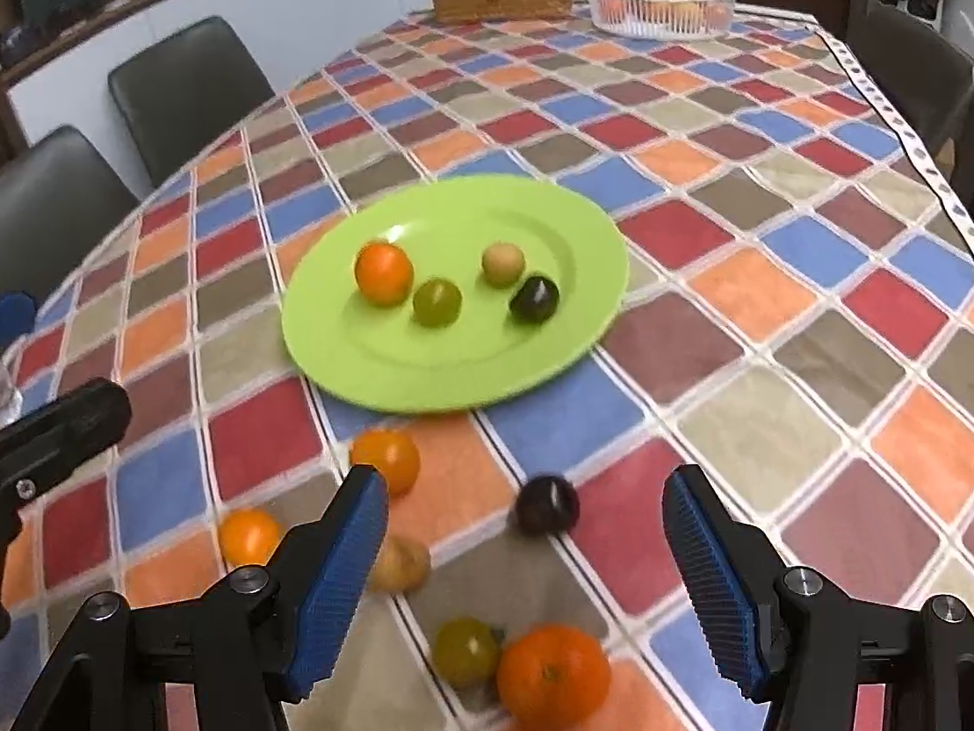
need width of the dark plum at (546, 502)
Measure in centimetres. Something like 2.7 cm.
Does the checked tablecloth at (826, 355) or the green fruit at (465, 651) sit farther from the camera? It would be the checked tablecloth.
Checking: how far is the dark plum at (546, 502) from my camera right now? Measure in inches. Around 8.5 in.
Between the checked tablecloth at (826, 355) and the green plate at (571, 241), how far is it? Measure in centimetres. That's roughly 17.6 cm.
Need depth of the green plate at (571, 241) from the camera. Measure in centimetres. It's roughly 35.1 cm from the lens.
